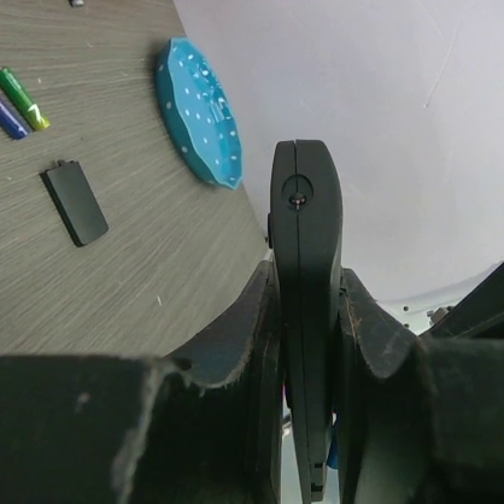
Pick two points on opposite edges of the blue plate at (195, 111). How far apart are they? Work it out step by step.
Physical span ≈ 18.2 cm
Edge pixels: (169, 41), (225, 186)
Span in the image = √((225 − 169)² + (186 − 41)²) = 155 px
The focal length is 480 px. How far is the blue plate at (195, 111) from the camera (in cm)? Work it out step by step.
Depth = focal length × physical span ÷ span in the image = 480 × 18.2 ÷ 155 = 56.4 cm
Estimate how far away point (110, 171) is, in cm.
39.0
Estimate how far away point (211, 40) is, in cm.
70.9
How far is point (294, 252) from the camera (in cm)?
9.2
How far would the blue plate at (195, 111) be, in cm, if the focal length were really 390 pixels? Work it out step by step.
Depth = focal length × physical span ÷ span in the image = 390 × 18.2 ÷ 155 = 45.8 cm
